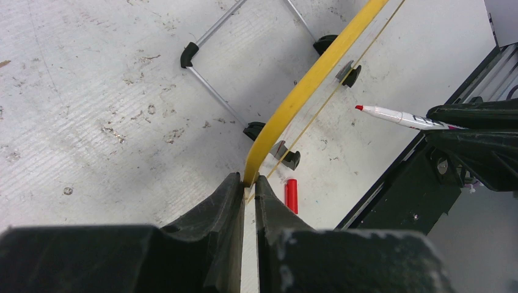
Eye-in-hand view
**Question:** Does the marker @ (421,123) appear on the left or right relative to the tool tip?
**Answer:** right

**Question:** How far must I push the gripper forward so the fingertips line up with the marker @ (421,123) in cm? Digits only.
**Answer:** 5.6

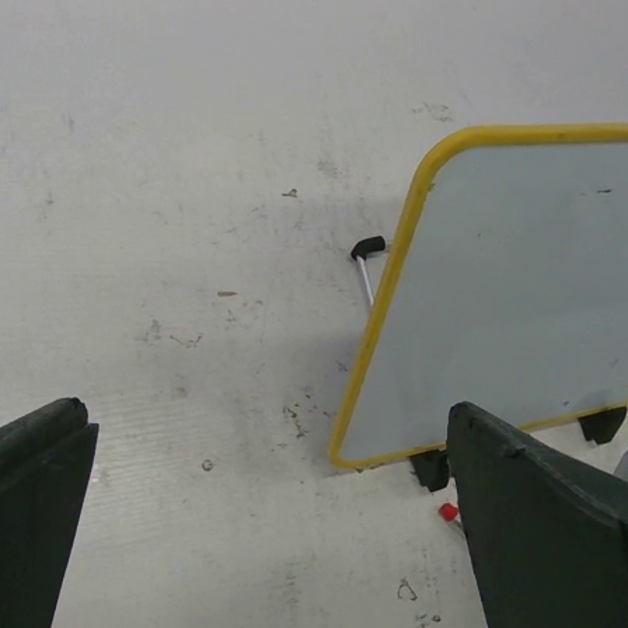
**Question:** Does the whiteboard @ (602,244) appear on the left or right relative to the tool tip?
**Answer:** right

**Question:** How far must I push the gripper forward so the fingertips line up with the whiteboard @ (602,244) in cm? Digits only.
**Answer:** 13.2

